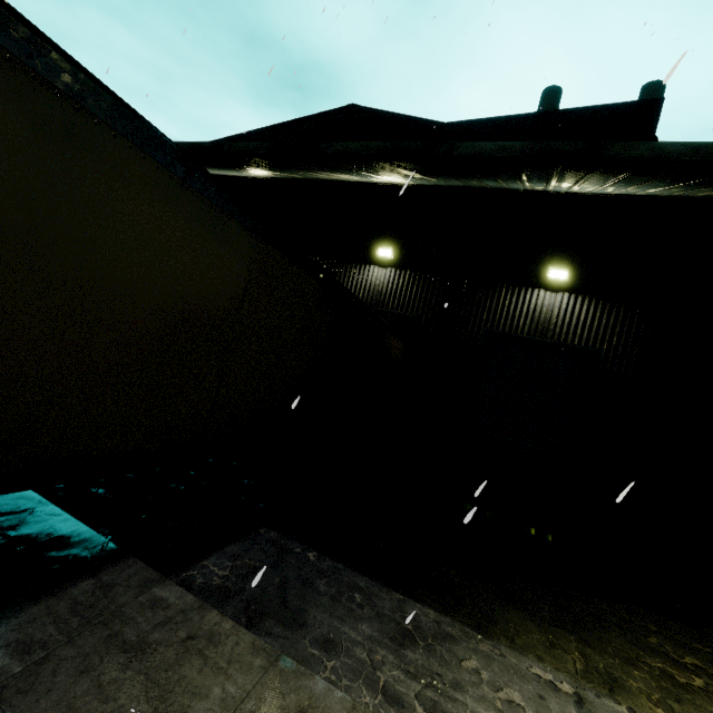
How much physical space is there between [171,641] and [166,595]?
48 centimetres

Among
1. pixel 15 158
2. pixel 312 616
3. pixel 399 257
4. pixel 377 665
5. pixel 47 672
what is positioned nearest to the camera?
pixel 15 158

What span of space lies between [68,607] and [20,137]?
3.31 m

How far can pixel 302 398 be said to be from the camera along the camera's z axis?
593cm

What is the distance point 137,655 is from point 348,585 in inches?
108

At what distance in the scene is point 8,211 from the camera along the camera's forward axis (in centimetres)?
213

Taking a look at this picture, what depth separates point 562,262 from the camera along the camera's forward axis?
9.75 m

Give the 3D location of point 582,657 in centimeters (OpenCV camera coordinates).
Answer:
(282, 376, 445)

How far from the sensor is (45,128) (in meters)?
2.20

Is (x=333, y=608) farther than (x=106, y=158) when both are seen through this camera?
Yes

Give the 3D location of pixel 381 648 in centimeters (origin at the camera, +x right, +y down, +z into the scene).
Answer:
(26, 308, 376)

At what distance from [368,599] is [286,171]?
352 inches

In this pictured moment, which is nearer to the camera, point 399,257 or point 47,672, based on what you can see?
point 47,672

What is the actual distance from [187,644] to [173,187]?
3.64 meters

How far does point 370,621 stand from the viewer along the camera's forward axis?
413 cm

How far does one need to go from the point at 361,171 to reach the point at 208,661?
770cm

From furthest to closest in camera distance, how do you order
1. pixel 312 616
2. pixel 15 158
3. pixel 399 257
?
pixel 399 257 > pixel 312 616 > pixel 15 158

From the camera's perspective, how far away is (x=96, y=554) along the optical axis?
3361 mm

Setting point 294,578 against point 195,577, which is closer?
point 195,577

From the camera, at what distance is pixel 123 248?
9.12 ft

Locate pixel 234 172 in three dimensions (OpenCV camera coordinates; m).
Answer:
(-3.68, -5.56, 10.75)

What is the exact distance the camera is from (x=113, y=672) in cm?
237

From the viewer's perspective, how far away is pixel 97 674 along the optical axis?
2336 mm
